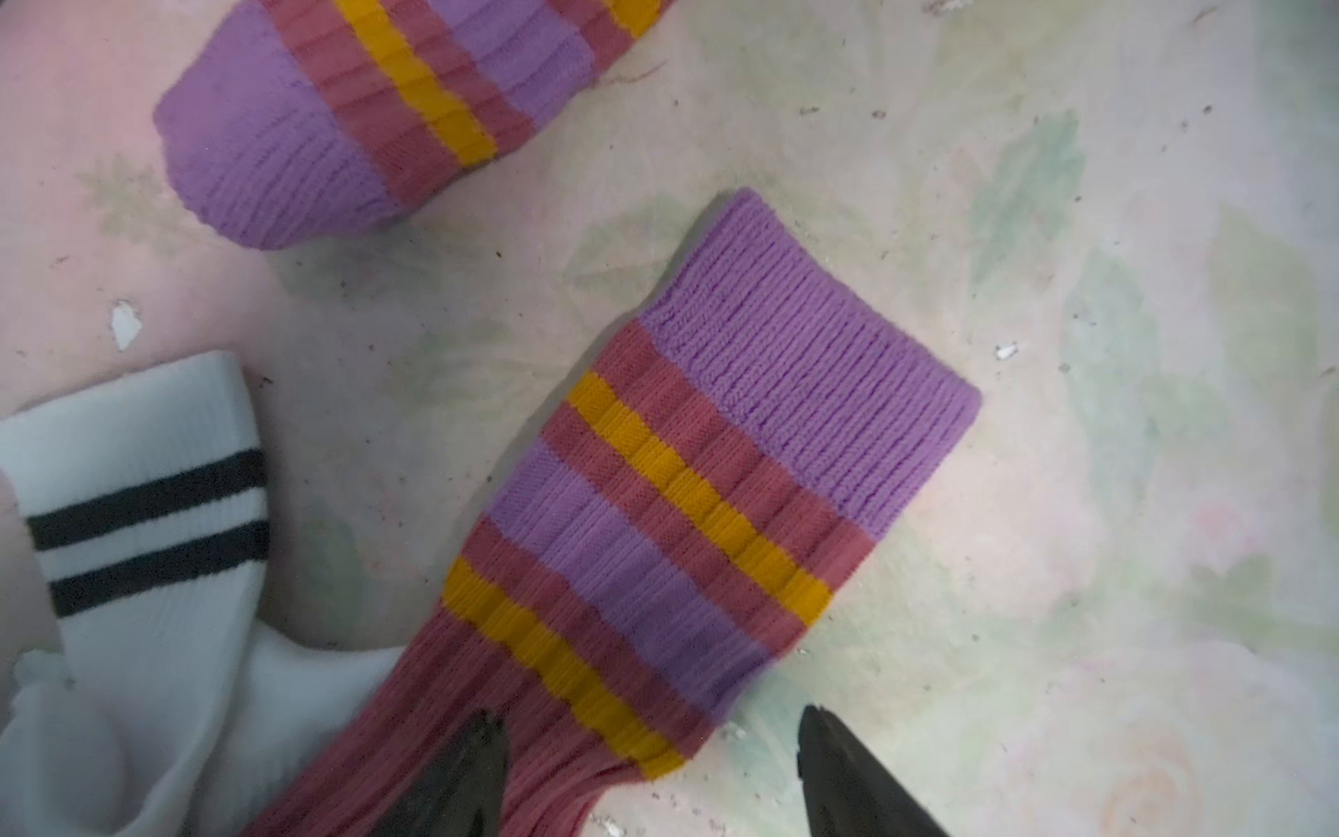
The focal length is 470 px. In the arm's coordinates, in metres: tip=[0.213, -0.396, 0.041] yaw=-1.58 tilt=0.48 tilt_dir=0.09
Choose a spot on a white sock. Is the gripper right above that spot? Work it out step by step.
White sock: pixel (151, 522)
Going straight down, the gripper lands at: (657, 680)
Offset right in the picture ≈ -0.134 m
Offset up in the picture ≈ 0.033 m
Picture right, in the arm's axes = (cos(yaw), sin(yaw)) = (cos(-1.58), sin(-1.58)) = (-0.009, -1.000)
Picture up, in the arm's axes = (-sin(yaw), cos(yaw)) = (1.000, -0.009)
Move = offset right × picture right + offset up × picture up = -0.134 × (-0.009, -1.000) + 0.033 × (1.000, -0.009) = (0.034, 0.134) m
Goal = tip + move = (0.213, -0.396) + (0.034, 0.134) = (0.247, -0.262) m
Length of the move = √(0.034² + 0.134²) = 0.138 m
Lined up (within 0.02 m)? 0.138 ≥ 0.02, so no
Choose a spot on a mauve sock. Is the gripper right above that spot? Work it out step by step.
Mauve sock: pixel (695, 522)
Going straight down, the gripper lands at: (657, 680)
Offset right in the picture ≈ 0.009 m
Offset up in the picture ≈ 0.034 m
Picture right, in the arm's axes = (cos(yaw), sin(yaw)) = (cos(-1.58), sin(-1.58)) = (-0.009, -1.000)
Picture up, in the arm's axes = (-sin(yaw), cos(yaw)) = (1.000, -0.009)
Move = offset right × picture right + offset up × picture up = 0.009 × (-0.009, -1.000) + 0.034 × (1.000, -0.009) = (0.034, -0.009) m
Goal = tip + move = (0.213, -0.396) + (0.034, -0.009) = (0.247, -0.405) m
Length of the move = √(0.034² + (-0.009)²) = 0.035 m
Lined up (within 0.02 m)? 0.035 ≥ 0.02, so no
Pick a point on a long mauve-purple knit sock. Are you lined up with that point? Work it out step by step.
Long mauve-purple knit sock: pixel (725, 472)
Going straight down, the gripper lands at: (657, 680)
Offset right in the picture ≈ 0.016 m
Offset up in the picture ≈ 0.045 m
Picture right, in the arm's axes = (cos(yaw), sin(yaw)) = (cos(-1.58), sin(-1.58)) = (-0.009, -1.000)
Picture up, in the arm's axes = (-sin(yaw), cos(yaw)) = (1.000, -0.009)
Move = offset right × picture right + offset up × picture up = 0.016 × (-0.009, -1.000) + 0.045 × (1.000, -0.009) = (0.045, -0.016) m
Goal = tip + move = (0.213, -0.396) + (0.045, -0.016) = (0.258, -0.412) m
Length of the move = √(0.045² + (-0.016)²) = 0.048 m
Lined up (within 0.02 m)? 0.048 ≥ 0.02, so no
